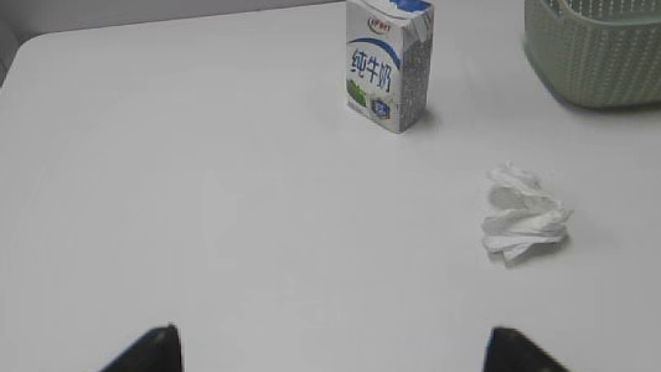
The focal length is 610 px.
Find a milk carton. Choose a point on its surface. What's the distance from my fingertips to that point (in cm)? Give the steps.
Where the fingertips would meet: at (327, 369), depth ≈ 12.0 cm
Milk carton: at (388, 24), depth ≈ 45.0 cm
Ahead = object depth − fingertip depth = 45.0 − 12.0 = 33.0 cm
Right of the fingertips ≈ 5.1 cm
Down from the fingertips ≈ -16.8 cm
Straight-line distance = √(ahead² + right² + down²) = √(33.0² + 5.1² + (-16.8)²) = 37.4 cm
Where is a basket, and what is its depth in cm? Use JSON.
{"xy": [618, 0], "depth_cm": 60.8}
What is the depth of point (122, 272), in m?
0.433
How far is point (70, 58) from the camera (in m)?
0.641
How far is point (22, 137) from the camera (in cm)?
55.3
